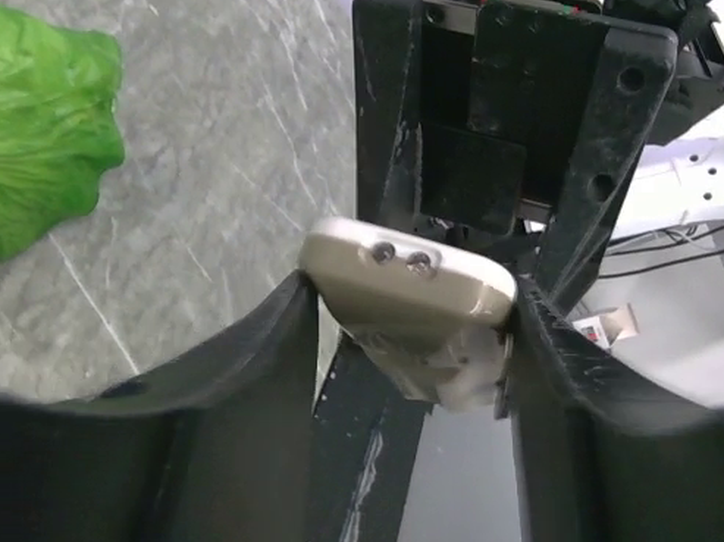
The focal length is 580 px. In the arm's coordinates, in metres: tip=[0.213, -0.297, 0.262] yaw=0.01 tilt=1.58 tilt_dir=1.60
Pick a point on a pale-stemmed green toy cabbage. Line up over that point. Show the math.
Pale-stemmed green toy cabbage: at (50, 138)
Spot straight below the gripper: (2, 463)
Error right in the picture: about -0.067 m (as if seen from straight overhead; perspective puts the point's pixel right of the landing spot)
Error up in the picture: about 0.111 m
Picture right, in the arm's axes = (cos(yaw), sin(yaw)) = (cos(0.01), sin(0.01)) = (1.000, 0.010)
Picture up, in the arm's axes = (-sin(yaw), cos(yaw)) = (-0.010, 1.000)
Move = error right * picture right + error up * picture up = -0.067 * (1.000, 0.010) + 0.111 * (-0.010, 1.000) = (-0.068, 0.110) m
Target = tip + move = (0.213, -0.297) + (-0.068, 0.110) = (0.145, -0.187) m
Distance to move = sqrt((-0.068)^2 + 0.110^2) = 0.129 m
Lined up before moving (within 0.02 m)? 0.129 >= 0.02, so no
